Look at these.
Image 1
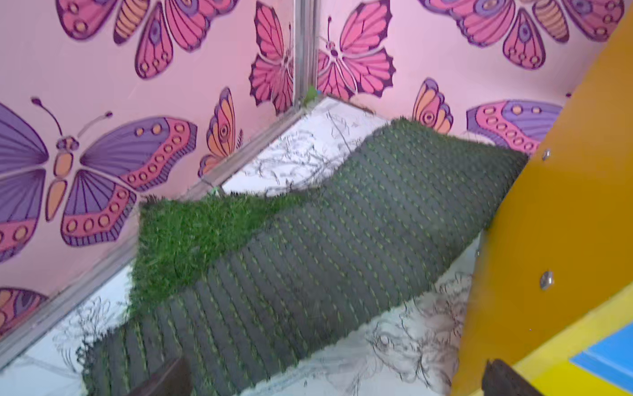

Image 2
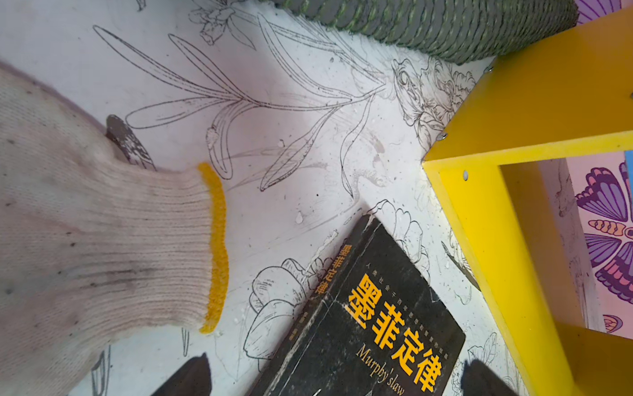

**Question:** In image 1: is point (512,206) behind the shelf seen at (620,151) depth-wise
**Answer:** Yes.

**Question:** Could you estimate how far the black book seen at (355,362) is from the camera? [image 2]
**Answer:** 19.5 centimetres.

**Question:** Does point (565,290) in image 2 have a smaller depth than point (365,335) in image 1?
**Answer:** No.

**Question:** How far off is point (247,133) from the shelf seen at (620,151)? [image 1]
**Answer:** 47.4 centimetres.

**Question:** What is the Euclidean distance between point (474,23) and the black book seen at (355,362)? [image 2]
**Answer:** 25.5 centimetres.

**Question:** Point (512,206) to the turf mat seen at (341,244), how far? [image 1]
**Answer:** 17.0 centimetres.

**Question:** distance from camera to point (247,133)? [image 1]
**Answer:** 52.3 centimetres.

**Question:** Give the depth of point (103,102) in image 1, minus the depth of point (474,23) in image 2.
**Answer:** 7.1 centimetres.

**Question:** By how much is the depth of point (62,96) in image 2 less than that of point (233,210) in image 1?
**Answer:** 21.0 centimetres.

